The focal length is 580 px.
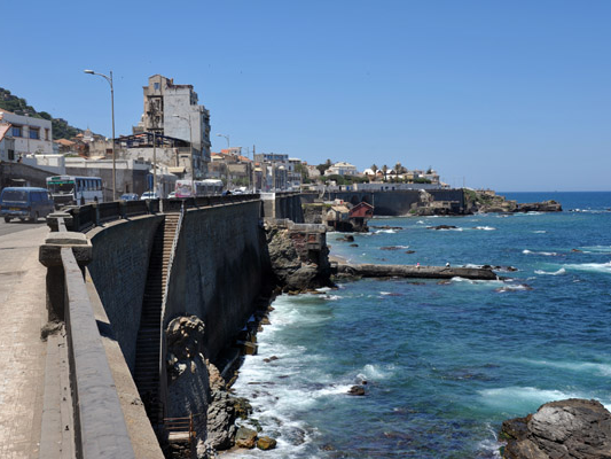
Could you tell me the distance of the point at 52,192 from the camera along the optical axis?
4023 cm

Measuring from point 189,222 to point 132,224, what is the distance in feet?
20.3

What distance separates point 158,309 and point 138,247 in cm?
230

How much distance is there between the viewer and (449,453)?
1918 centimetres

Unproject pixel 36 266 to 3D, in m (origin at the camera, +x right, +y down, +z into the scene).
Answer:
(-7.23, 1.00, 15.38)

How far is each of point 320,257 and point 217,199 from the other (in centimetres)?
1470

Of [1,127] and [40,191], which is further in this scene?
[1,127]

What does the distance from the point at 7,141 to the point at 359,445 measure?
58.6 meters

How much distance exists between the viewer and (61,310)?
8.58 meters

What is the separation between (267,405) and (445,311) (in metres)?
21.1

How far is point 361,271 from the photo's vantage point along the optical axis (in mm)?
54842

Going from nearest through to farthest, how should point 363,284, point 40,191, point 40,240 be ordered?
point 40,240
point 40,191
point 363,284

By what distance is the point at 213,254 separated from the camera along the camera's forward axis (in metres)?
30.3

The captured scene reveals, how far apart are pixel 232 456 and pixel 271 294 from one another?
26140 mm

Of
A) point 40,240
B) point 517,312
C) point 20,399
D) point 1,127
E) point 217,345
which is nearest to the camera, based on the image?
point 20,399

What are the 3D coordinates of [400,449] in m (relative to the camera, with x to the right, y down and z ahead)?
(3.19, 7.37, 19.49)

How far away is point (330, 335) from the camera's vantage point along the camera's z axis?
33.0 metres

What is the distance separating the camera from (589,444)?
17621 mm

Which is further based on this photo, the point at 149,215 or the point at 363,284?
the point at 363,284

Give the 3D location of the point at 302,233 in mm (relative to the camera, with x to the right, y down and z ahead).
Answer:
(-291, 332, 47567)

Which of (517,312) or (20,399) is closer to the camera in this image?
(20,399)

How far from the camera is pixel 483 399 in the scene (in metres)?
23.8

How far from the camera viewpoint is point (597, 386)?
2536 centimetres
